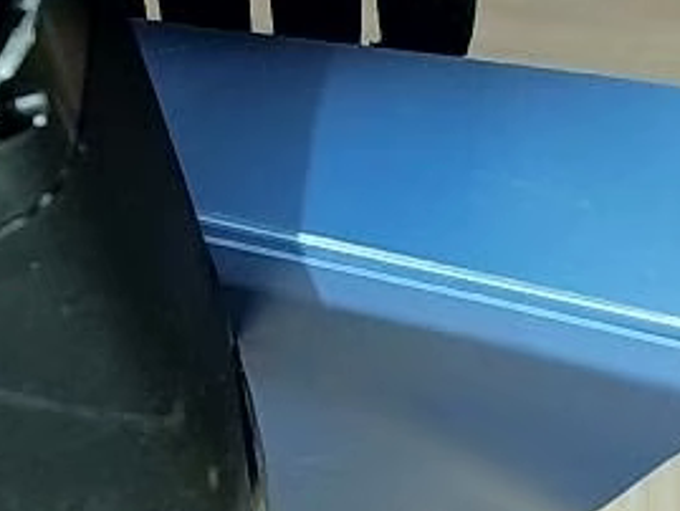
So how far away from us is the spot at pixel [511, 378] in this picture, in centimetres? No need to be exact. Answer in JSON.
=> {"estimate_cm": 11}
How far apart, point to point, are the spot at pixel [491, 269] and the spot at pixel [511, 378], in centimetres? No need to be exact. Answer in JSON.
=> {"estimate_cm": 2}
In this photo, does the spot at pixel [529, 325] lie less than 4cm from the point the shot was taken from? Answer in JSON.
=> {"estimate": false}
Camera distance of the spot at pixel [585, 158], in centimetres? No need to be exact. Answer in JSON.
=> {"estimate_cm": 10}
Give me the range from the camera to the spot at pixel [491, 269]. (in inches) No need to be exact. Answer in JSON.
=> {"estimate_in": 4}
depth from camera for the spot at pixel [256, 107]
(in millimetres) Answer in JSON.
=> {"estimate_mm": 98}
